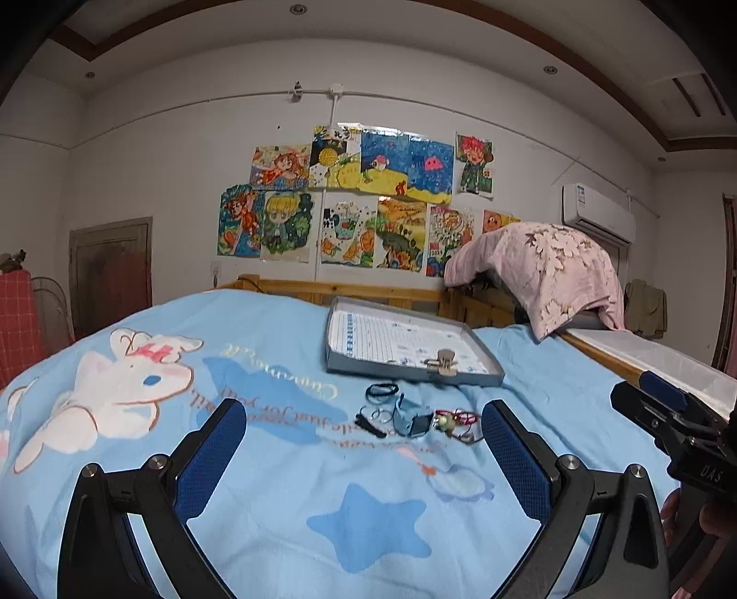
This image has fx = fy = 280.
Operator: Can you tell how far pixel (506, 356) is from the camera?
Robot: 59.8 centimetres.
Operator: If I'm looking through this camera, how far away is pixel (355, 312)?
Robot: 68.4 centimetres.
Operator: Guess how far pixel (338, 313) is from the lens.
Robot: 66.2 centimetres.
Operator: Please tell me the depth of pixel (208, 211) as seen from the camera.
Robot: 125.6 centimetres.
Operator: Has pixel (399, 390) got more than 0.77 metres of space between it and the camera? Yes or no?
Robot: No.
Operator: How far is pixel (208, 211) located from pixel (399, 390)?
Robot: 137.7 centimetres.
